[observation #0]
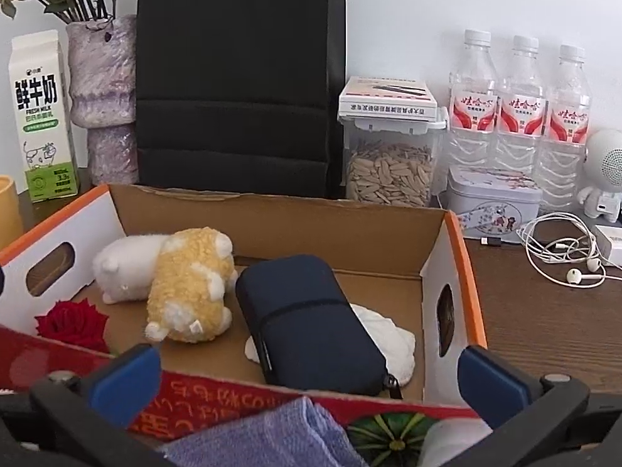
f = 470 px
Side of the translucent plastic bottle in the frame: right.
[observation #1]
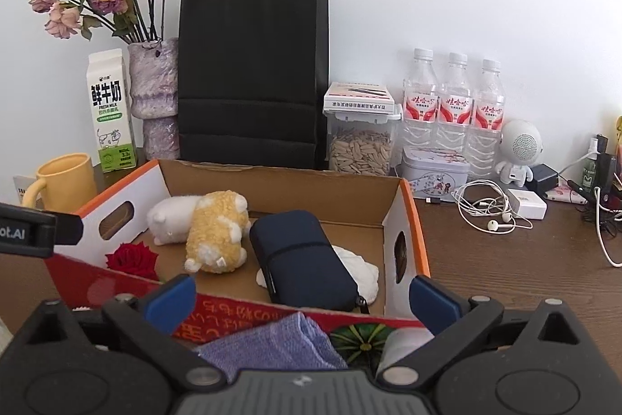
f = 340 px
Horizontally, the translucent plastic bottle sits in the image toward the right.
